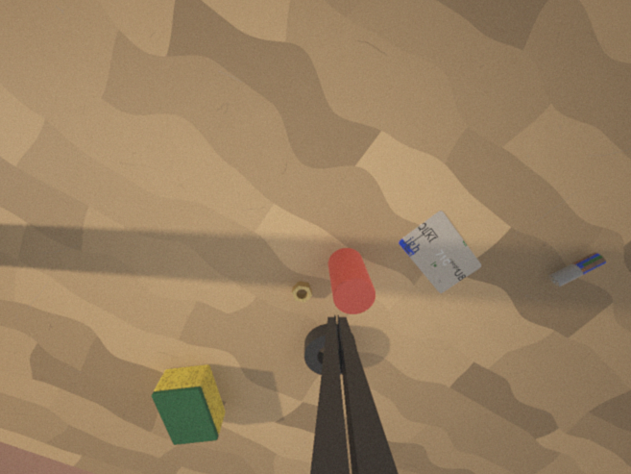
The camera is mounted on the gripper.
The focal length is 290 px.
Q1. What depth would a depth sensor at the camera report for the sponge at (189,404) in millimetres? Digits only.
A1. 331

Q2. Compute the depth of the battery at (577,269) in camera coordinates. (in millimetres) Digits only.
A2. 308

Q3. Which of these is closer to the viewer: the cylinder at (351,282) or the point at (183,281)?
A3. cylinder at (351,282)

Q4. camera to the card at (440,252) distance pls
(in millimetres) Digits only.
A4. 308

